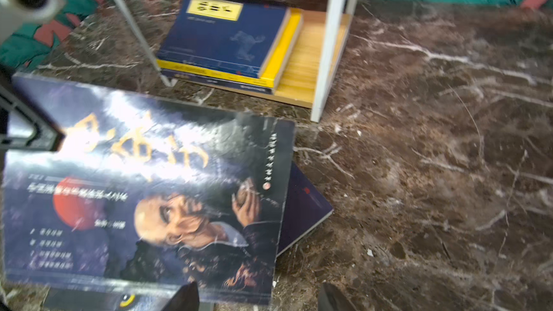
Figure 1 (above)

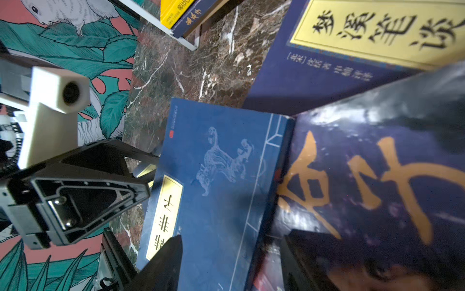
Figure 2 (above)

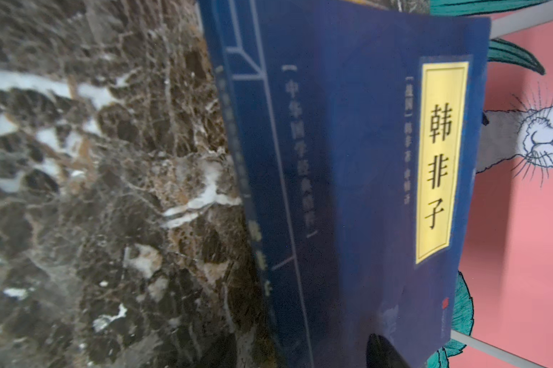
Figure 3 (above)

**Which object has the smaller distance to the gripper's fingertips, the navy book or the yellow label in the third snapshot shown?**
navy book

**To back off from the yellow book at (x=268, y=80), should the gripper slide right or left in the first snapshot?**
left

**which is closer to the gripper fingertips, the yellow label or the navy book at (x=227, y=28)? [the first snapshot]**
navy book

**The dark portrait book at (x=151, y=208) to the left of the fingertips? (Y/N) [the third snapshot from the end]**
Y

